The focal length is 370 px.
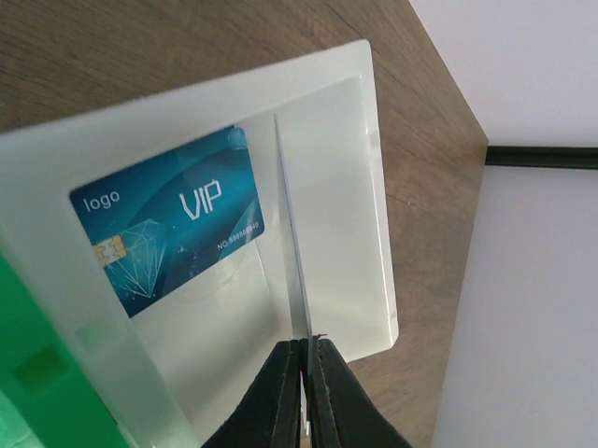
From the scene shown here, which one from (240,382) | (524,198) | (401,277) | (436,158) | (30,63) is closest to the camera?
(30,63)

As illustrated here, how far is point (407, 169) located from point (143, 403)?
34.1cm

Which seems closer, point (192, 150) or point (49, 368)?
point (49, 368)

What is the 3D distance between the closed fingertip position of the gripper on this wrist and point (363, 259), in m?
0.080

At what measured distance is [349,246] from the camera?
16.9 centimetres

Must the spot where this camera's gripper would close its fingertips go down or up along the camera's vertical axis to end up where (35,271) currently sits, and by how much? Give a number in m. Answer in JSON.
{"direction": "up", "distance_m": 0.028}

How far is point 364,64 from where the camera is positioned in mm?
125

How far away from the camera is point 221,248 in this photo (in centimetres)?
16.7

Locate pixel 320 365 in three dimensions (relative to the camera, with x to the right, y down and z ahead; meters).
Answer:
(0.004, 0.028, 0.074)

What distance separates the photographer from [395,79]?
32.1 centimetres

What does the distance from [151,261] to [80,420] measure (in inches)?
3.11

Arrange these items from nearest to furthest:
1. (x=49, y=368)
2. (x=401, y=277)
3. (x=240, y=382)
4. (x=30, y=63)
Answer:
(x=49, y=368) < (x=30, y=63) < (x=240, y=382) < (x=401, y=277)

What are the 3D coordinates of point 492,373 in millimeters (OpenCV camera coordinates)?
(327, 253, 624)

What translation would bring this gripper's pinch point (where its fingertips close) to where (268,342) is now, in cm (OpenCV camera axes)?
(-2.2, 3.6, 13.1)

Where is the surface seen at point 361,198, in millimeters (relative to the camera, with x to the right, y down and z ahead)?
(24, -12, 152)

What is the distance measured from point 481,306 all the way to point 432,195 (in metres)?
0.324

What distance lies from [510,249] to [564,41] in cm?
38.9

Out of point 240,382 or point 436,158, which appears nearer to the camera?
point 240,382

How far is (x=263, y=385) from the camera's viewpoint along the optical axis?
6.7 cm

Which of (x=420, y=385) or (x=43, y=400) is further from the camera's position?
(x=420, y=385)

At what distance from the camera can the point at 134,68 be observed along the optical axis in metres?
0.142

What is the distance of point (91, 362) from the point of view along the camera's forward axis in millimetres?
64

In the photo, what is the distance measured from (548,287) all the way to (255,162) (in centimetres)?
61.7

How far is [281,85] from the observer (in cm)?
9.5

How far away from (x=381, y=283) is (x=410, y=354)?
0.339 m

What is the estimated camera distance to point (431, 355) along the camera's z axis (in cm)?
53.6

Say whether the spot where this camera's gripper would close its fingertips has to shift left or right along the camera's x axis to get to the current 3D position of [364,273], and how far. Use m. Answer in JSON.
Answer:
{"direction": "right", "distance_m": 0.028}
